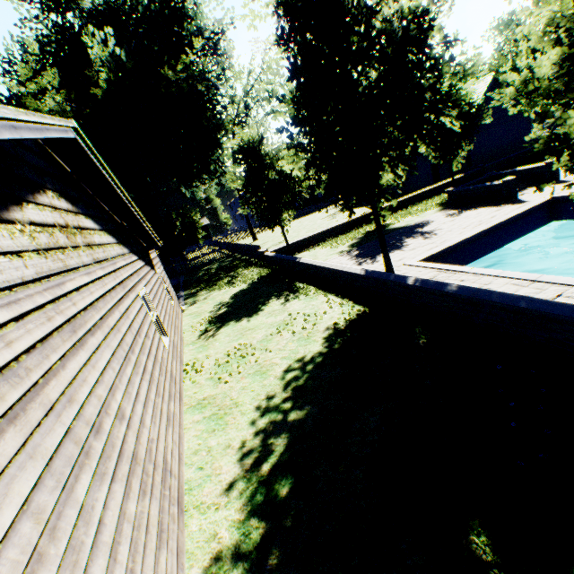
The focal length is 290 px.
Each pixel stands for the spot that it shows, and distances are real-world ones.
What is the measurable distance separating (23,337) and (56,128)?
9.99 feet

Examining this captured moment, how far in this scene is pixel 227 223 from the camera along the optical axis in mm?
74000

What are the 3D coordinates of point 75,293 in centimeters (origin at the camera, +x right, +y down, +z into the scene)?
(-262, 8, 356)

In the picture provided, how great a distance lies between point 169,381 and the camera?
6176 millimetres

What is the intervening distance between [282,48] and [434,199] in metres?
17.3

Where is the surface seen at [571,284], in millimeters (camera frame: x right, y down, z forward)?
(5814, -46, 5859)

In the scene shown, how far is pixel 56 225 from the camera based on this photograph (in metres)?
3.86

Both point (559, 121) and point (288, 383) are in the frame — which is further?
point (288, 383)

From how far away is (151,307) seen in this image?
7.86m

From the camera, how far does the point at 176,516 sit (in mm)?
3643

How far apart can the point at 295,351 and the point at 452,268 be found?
17.6 ft

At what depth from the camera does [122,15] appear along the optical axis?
3158 centimetres

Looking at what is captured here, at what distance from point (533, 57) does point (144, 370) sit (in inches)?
4349

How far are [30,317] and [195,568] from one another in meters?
3.25

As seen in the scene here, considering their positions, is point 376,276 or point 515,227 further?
point 515,227

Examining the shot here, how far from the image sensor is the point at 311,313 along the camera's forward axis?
29.6 ft

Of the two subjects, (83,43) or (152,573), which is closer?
(152,573)

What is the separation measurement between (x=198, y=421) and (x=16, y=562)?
4.43 m

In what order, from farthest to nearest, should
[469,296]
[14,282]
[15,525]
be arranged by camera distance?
1. [469,296]
2. [14,282]
3. [15,525]

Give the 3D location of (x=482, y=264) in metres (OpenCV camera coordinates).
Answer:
(7.73, -0.91, 11.38)

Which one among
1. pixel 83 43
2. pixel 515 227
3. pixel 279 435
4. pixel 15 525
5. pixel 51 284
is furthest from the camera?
pixel 83 43

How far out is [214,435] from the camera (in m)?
5.23

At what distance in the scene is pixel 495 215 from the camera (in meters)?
12.4
